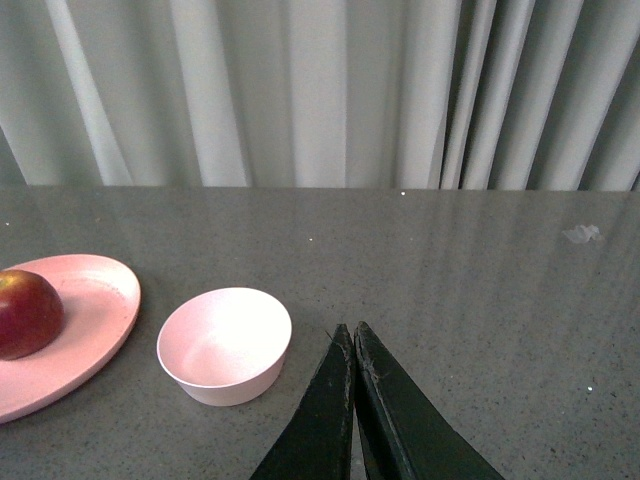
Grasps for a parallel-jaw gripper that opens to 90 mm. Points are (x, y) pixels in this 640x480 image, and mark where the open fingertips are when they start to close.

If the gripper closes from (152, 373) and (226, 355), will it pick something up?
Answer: Yes

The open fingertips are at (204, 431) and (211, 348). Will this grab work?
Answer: Yes

